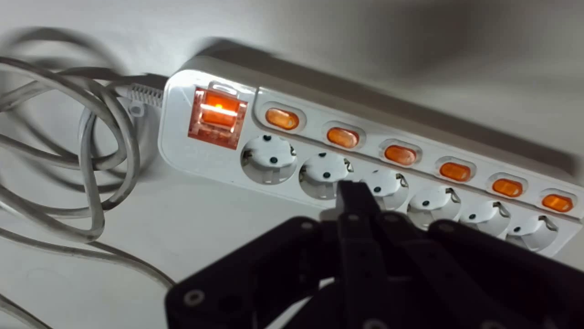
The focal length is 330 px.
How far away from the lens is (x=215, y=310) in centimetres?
8.4

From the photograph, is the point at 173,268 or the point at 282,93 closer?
the point at 282,93

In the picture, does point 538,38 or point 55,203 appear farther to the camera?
point 55,203

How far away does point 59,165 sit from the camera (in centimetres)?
26.6

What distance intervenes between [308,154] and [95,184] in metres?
0.172

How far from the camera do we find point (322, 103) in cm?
21.6

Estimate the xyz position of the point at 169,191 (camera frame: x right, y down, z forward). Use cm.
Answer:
(-10.8, 2.2, 29.0)

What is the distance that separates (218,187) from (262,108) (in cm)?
10.3

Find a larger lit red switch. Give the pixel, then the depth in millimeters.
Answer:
[218,118], 214 millimeters

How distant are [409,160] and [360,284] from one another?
162mm

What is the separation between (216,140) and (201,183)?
0.076 m

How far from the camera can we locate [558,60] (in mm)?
229

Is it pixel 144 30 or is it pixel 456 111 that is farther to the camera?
pixel 456 111

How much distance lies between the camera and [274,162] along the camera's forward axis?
250 millimetres

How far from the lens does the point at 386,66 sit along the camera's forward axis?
23.3cm

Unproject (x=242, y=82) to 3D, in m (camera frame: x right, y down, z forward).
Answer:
(-0.032, -0.051, 0.204)

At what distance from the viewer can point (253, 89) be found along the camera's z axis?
20.5 cm

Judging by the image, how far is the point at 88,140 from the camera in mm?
258
